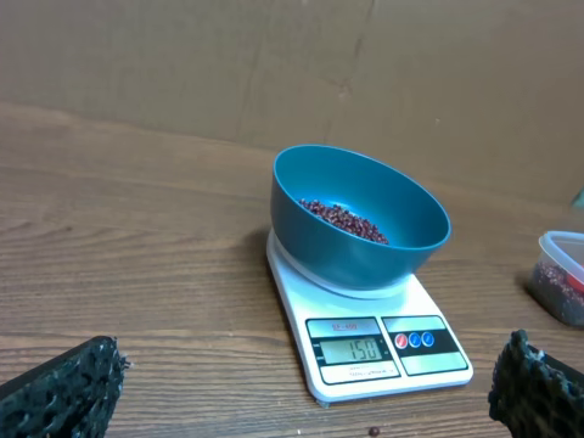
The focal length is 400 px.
Relative to the camera, the point at (105, 50) sits at a depth of 0.508 m.
Relative to the camera, the point at (241, 39) sits at a depth of 0.540 m.
Relative to the camera, the point at (84, 125) sits at a depth of 0.518 m.
Relative to the camera, the point at (78, 83) sits at a depth of 0.522 m.
Relative to the camera, the point at (537, 130) sits at a depth of 0.756 m.
Relative to the camera, the point at (251, 214) sits at a depth of 0.458 m.
